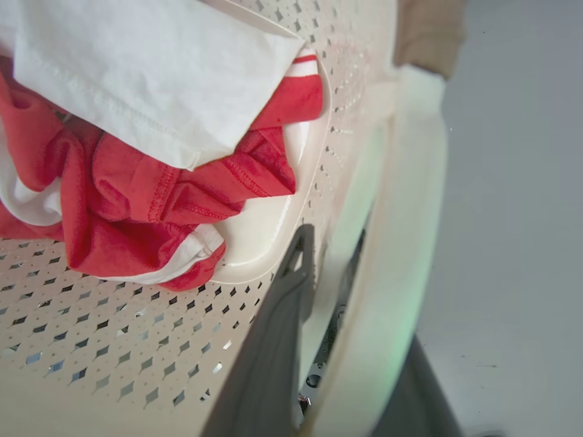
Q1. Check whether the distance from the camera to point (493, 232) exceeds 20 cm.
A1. Yep.

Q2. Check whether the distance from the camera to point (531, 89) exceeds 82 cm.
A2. Nope.

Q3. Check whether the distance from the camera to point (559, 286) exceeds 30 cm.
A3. Yep.

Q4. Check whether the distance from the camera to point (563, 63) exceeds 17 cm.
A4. Yep.

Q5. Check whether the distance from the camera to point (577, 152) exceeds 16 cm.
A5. Yep.

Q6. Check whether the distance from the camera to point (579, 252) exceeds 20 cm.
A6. Yep.

